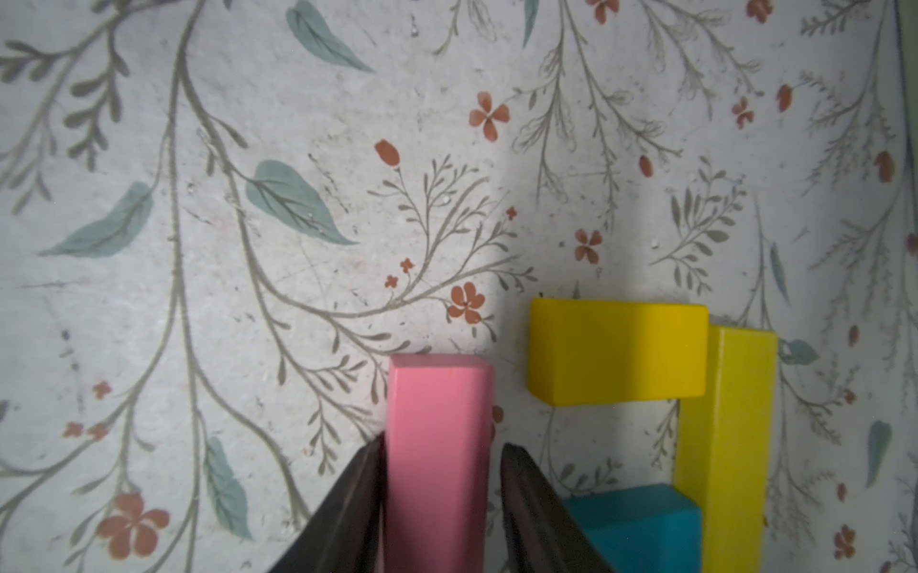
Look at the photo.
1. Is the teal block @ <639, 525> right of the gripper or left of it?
right
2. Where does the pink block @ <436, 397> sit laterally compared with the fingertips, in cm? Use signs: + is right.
-0.3
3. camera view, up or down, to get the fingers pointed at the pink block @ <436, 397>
up
